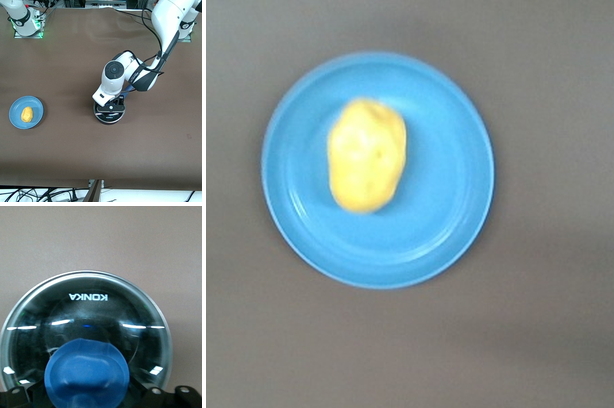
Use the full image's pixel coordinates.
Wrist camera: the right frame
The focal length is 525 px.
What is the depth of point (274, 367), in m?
0.543
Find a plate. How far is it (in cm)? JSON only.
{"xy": [444, 206], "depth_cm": 48.0}
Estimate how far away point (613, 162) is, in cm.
47.4
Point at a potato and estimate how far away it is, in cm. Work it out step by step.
Location: (364, 155)
Edges: (367, 99), (367, 211)
Apparent size = 211 − 99 = 112 px
Physical size ≈ 8.9 cm
Depth = focal length × physical size ÷ apparent size = 525 × 8.9 ÷ 112 = 41.7 cm
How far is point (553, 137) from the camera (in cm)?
46.6
